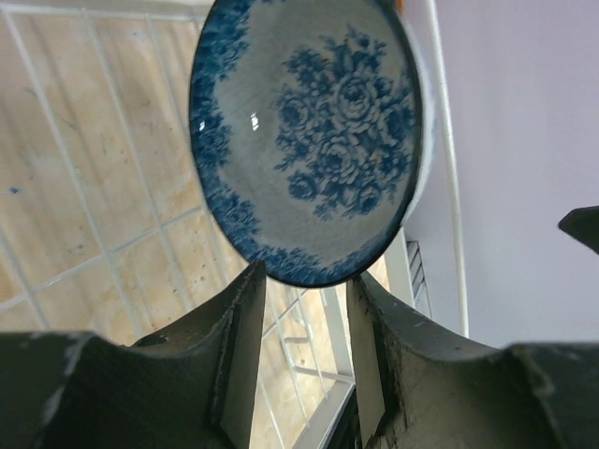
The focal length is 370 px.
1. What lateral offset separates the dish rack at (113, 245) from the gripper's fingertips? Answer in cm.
left 9.8 centimetres
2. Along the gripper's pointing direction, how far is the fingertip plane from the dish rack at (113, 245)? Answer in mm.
approximately 28 millimetres
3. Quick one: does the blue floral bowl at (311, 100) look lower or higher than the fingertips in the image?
higher
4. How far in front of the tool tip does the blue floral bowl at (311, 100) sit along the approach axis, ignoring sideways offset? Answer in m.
approximately 0.048 metres
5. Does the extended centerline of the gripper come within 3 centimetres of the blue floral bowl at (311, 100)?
no
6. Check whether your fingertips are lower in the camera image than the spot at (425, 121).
yes
